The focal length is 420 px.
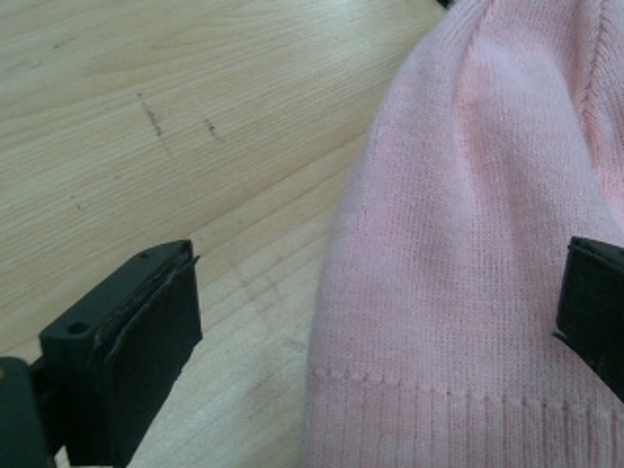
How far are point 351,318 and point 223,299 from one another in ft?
0.177

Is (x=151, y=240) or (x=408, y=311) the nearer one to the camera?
(x=408, y=311)

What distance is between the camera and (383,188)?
159 millimetres

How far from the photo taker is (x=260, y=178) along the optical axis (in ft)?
0.589

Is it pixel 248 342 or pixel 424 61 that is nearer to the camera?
pixel 248 342

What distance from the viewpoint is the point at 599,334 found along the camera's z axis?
0.082 meters

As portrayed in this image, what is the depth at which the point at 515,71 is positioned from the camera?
173 mm

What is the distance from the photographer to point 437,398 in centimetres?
11.0

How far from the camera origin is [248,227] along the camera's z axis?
170 mm

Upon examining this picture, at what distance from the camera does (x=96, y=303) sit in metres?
0.070

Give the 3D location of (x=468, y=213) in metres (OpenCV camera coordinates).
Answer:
(0.057, -0.007, 0.150)

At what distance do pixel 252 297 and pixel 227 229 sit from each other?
3.1 cm

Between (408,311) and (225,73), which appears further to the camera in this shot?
(225,73)

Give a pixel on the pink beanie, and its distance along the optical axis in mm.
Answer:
(523,213), 140 mm

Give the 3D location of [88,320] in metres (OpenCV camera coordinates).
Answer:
(-0.033, 0.013, 0.065)

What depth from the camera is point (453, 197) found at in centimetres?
15.3

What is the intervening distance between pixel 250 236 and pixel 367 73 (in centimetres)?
9.9

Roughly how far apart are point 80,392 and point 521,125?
0.532ft
